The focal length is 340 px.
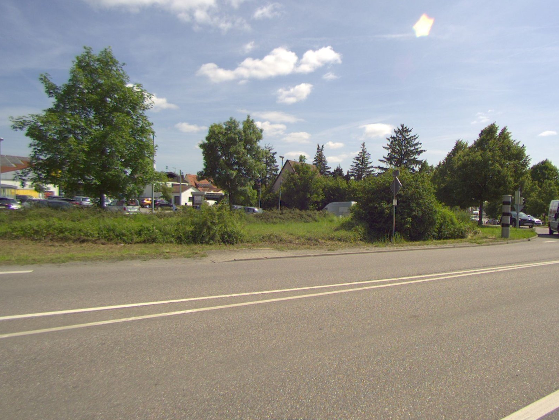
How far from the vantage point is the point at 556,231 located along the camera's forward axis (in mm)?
21399

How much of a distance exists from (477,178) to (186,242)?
28.9 m

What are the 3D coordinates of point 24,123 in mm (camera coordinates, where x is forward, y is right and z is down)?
(18639, -13120, -4264)

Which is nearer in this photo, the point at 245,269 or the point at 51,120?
the point at 245,269

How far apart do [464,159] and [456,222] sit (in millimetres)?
12550

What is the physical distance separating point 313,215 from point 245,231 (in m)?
17.0

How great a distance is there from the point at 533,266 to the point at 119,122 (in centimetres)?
1880

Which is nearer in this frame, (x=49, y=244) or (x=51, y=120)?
(x=49, y=244)

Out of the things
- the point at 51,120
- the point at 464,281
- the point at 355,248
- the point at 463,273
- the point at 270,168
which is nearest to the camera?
the point at 464,281

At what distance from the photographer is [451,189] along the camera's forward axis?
37336 millimetres

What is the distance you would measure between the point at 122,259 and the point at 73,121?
11.9m

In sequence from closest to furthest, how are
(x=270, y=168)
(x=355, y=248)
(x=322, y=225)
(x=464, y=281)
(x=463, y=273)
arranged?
1. (x=464, y=281)
2. (x=463, y=273)
3. (x=355, y=248)
4. (x=322, y=225)
5. (x=270, y=168)

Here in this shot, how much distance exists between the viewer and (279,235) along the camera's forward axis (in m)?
17.5

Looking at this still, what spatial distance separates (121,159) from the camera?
67.4 ft

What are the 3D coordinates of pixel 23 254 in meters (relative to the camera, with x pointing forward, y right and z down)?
(10.32, -7.31, 1.23)

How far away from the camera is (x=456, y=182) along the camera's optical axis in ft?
107

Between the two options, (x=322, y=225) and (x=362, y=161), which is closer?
(x=322, y=225)

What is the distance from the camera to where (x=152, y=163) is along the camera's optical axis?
922 inches

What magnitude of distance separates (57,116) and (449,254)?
63.2 feet

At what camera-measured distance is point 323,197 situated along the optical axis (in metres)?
51.3

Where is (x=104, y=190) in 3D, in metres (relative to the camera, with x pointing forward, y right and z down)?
(20.30, -9.95, -1.06)

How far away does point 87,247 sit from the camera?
493 inches

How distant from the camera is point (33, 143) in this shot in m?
19.4
